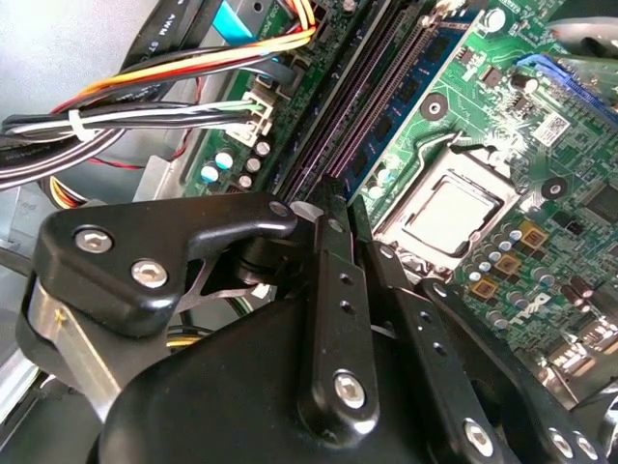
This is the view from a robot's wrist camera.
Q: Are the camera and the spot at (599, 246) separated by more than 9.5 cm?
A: Yes
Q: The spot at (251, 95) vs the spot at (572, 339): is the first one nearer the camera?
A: Yes
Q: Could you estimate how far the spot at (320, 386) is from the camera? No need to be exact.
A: ~6 cm
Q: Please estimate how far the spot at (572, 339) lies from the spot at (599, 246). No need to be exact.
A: ~6 cm
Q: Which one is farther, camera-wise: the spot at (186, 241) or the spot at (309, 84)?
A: The spot at (309, 84)
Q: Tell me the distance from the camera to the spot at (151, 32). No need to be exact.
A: ~11 cm
